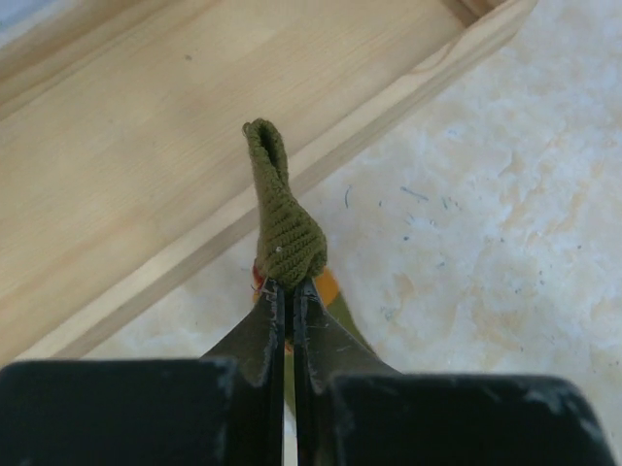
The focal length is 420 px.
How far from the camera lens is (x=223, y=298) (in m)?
0.331

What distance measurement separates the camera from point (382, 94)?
31.9cm

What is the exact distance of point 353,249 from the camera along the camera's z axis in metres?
0.340

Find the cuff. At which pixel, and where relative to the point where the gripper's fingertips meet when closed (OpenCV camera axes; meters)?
[285, 214], offset (-0.001, -0.025, -0.014)

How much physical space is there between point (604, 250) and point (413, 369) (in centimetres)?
17.9

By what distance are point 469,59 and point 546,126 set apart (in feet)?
0.290

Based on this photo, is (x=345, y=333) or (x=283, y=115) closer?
(x=345, y=333)

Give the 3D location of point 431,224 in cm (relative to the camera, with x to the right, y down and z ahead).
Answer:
(9.7, -0.7, 34.5)

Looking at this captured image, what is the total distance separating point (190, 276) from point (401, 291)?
0.550 feet

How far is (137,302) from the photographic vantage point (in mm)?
299

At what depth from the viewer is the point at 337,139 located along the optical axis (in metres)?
0.308

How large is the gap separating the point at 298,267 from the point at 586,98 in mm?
360

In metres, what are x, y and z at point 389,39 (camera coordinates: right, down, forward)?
(0.070, -0.174, 0.379)

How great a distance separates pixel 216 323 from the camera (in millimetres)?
326

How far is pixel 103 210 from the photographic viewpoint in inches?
13.58

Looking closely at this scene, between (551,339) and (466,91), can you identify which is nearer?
(551,339)

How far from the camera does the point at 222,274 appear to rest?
1.100 ft

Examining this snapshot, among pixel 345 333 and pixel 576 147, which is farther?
pixel 576 147
